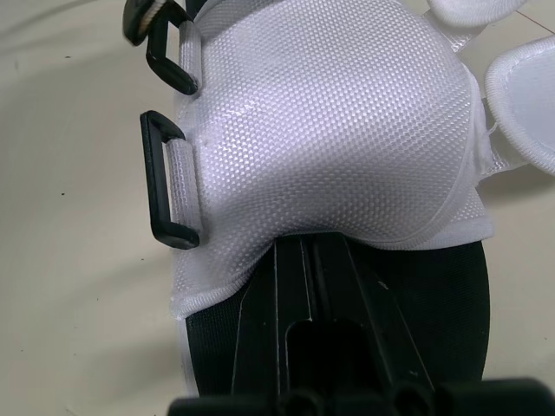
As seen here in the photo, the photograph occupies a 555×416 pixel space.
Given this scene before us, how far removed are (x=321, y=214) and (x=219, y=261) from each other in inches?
1.09

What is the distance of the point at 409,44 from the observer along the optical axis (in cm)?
8.8

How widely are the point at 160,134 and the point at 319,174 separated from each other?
0.137 feet

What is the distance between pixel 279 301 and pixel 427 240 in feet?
0.157

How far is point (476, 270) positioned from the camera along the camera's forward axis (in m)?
0.097

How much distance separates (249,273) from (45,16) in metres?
0.284

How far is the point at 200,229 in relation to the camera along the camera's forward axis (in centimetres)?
8.3

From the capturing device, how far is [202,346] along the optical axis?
90mm

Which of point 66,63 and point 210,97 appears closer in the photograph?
point 210,97

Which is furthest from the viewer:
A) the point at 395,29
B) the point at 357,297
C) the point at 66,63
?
the point at 66,63

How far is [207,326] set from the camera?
9.0cm

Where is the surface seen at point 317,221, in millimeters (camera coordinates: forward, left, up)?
(80, -9, -3)

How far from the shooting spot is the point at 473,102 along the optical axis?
0.088 m

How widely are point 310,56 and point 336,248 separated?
5.0 centimetres

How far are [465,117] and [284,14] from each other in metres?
0.059

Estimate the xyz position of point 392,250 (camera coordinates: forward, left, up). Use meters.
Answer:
(0.092, -0.031, -0.011)

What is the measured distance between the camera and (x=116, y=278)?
14.6 centimetres

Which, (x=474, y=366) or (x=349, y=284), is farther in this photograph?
(x=474, y=366)

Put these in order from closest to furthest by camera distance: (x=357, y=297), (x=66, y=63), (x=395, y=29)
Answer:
1. (x=357, y=297)
2. (x=395, y=29)
3. (x=66, y=63)

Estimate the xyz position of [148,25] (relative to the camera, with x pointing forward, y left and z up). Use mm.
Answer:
(87, 34, 48)

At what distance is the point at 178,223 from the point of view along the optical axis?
0.078 metres

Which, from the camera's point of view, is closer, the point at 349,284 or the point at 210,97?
the point at 349,284

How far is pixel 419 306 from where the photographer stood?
9.3 cm
